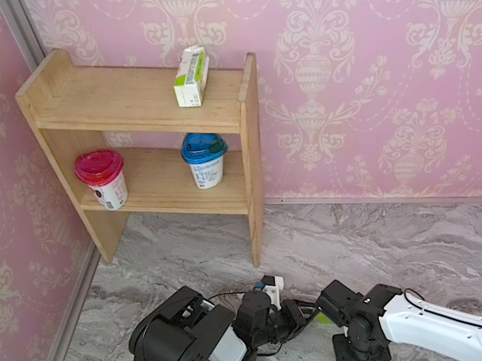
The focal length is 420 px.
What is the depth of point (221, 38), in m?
0.898
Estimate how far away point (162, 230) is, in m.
1.166
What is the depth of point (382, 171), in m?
1.186
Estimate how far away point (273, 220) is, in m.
1.187
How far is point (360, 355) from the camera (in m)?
0.757
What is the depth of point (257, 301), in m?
0.817
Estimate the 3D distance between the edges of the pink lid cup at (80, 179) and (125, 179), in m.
0.085
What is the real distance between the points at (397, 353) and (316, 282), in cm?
25.4
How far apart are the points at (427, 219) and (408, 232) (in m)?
0.075
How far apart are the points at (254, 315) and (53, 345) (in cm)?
54.4
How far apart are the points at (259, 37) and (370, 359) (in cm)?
69.4
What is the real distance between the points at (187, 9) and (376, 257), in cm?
71.8
